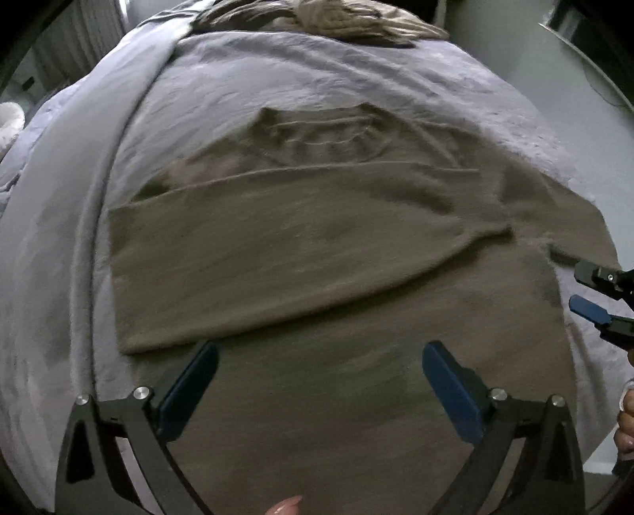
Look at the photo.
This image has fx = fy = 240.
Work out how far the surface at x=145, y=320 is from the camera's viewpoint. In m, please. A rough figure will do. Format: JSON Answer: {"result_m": 0.15}
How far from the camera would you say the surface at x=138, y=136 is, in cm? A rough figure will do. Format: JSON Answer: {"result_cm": 24}
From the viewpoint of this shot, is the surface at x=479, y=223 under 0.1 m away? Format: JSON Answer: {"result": false}
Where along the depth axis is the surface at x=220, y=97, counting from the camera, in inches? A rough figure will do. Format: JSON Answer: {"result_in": 10}
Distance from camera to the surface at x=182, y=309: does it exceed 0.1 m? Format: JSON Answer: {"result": true}
